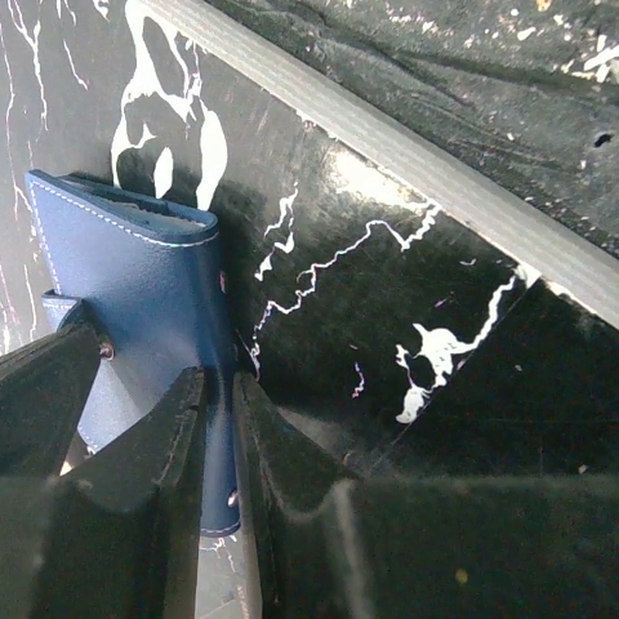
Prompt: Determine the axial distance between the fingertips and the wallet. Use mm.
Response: ~17 millimetres

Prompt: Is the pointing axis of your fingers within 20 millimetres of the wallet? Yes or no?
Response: no

